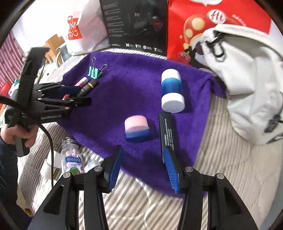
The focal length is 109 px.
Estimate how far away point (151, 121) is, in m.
0.17
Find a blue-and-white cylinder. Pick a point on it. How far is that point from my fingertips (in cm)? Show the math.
Where the fingertips would meet: pixel (144, 150), depth ~ 12.9 cm
Blue-and-white cylinder: pixel (172, 91), depth ~ 15.5 cm
Ahead = object depth - fingertip depth = 15.5 - 12.9 = 2.6 cm
Right of the fingertips ~ 4.2 cm
Down from the fingertips ~ -7.9 cm
Total distance = sqrt(ahead**2 + right**2 + down**2) = sqrt(2.6**2 + 4.2**2 + (-7.9)**2) = 9.3 cm
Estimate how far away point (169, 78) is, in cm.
16.8
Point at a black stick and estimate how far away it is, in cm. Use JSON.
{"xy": [166, 132], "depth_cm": 15.0}
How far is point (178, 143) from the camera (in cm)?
14.7
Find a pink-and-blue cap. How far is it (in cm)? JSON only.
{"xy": [137, 128], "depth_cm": 14.7}
